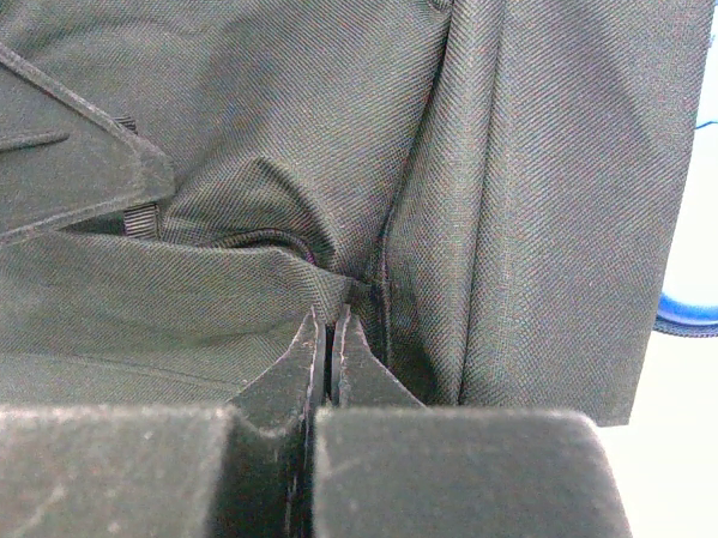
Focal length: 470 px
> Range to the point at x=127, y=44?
approx. 0.172 meters
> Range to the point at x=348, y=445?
approx. 0.034 meters
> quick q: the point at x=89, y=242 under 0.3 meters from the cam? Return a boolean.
true
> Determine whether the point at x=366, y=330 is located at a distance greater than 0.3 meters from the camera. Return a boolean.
false
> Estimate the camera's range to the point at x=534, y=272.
approx. 0.130 meters
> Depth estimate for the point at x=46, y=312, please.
approx. 0.174 meters
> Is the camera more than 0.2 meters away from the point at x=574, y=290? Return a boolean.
false
